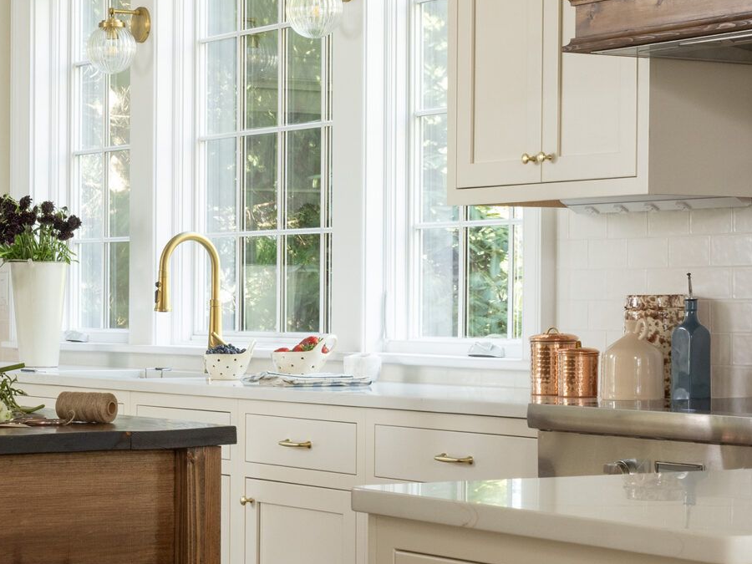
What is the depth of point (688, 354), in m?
4.426
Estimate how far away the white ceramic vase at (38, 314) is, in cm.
655.5
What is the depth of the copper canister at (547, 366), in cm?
464.8
